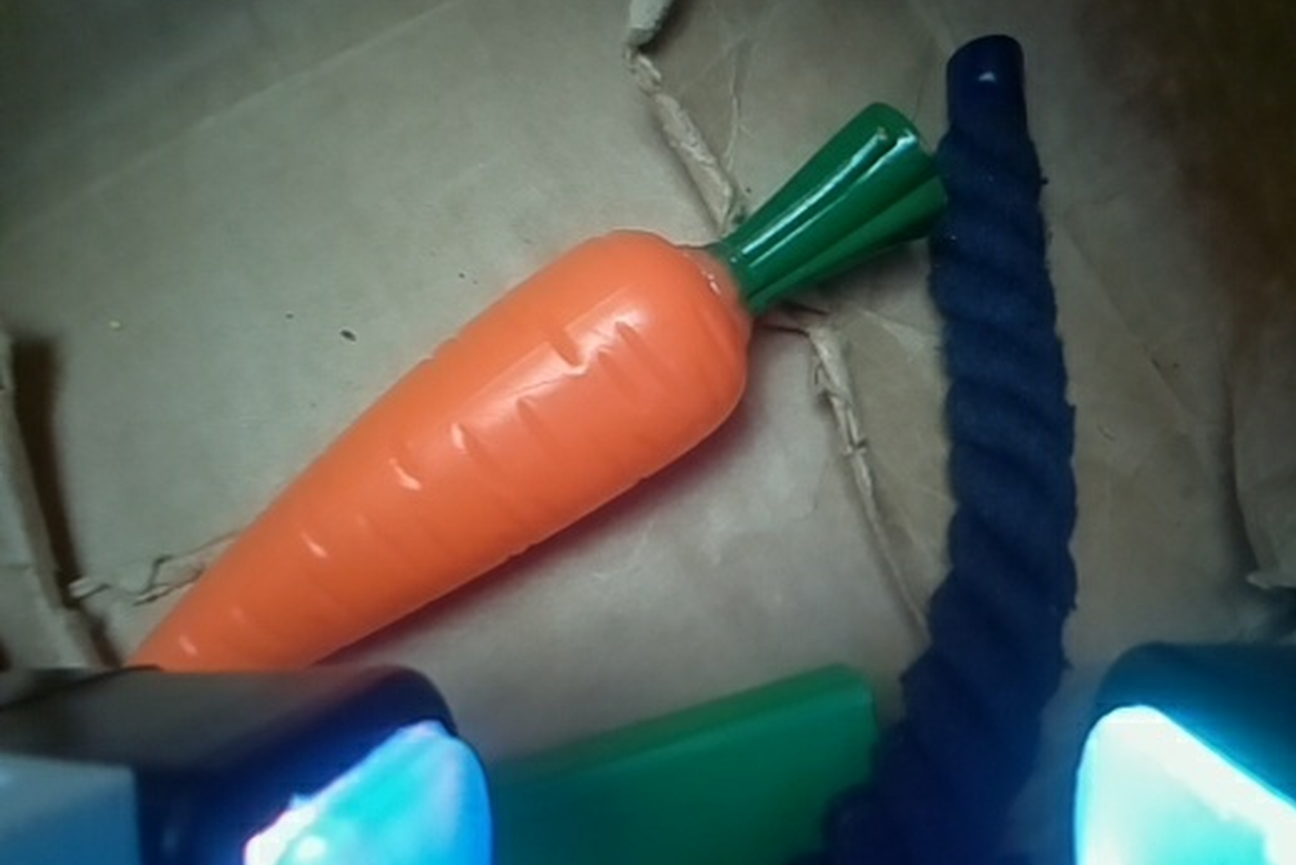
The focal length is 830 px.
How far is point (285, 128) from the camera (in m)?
0.12
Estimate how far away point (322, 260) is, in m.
0.12
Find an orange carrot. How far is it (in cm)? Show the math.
Location: (606, 362)
Edges: (473, 320), (595, 508)
Apparent size = √((595 − 473)² + (508 − 320)²) = 224 px
Physical size ≈ 2.8 cm
Depth = focal length × physical size ÷ apparent size = 830 × 2.8 ÷ 224 = 10.4 cm
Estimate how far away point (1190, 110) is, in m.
0.12
